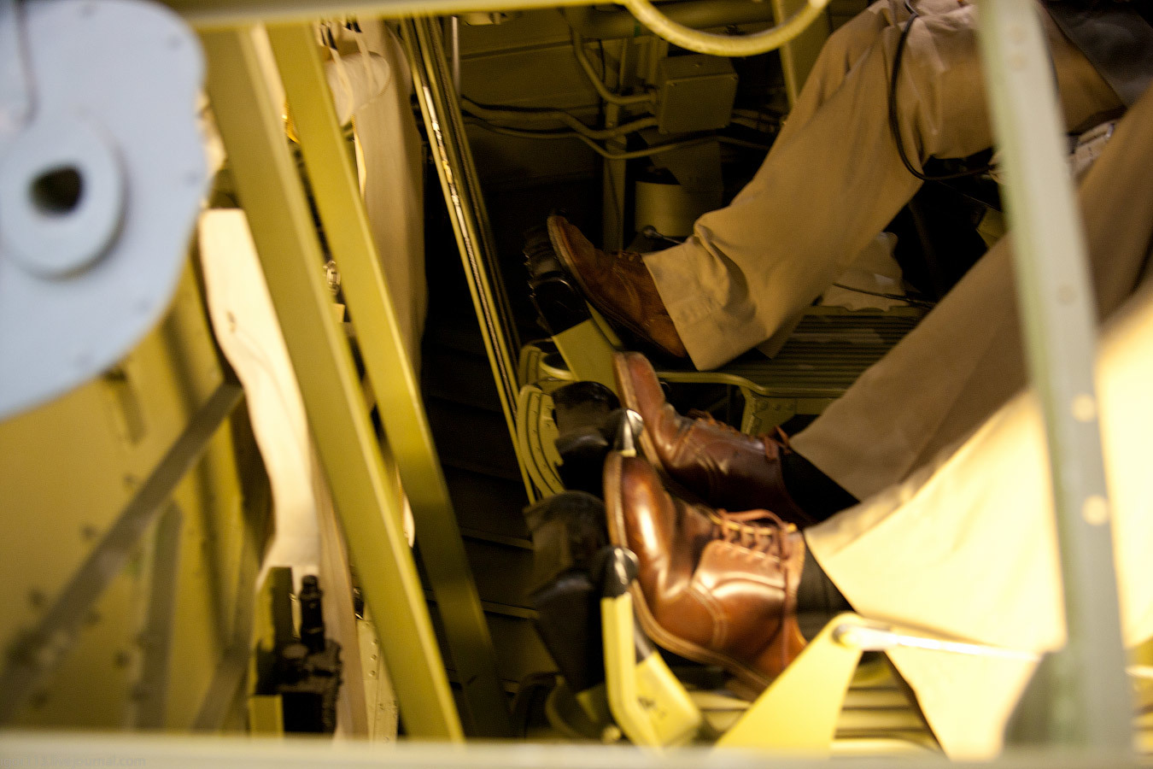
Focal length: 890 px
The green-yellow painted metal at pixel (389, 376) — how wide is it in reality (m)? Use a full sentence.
The green-yellow painted metal at pixel (389, 376) measures 0.048 m across.
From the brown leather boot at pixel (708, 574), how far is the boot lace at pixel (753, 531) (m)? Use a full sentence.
The brown leather boot at pixel (708, 574) and the boot lace at pixel (753, 531) are 0.078 m apart.
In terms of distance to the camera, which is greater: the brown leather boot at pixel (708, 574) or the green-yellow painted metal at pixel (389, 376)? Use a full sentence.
Between the brown leather boot at pixel (708, 574) and the green-yellow painted metal at pixel (389, 376), the more distant from the lens is the green-yellow painted metal.
